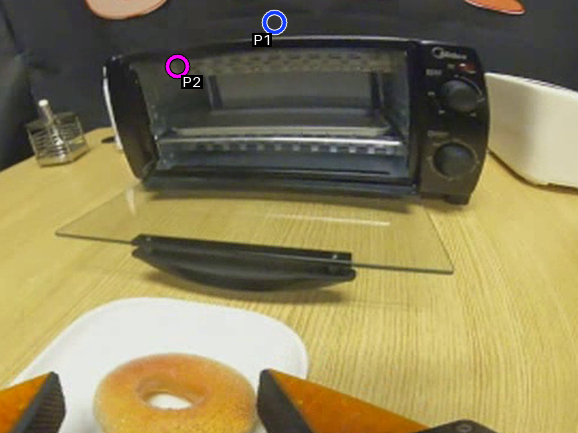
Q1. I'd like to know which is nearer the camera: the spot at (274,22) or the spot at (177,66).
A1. spot at (177,66)

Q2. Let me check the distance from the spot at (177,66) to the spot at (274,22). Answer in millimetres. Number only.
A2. 543

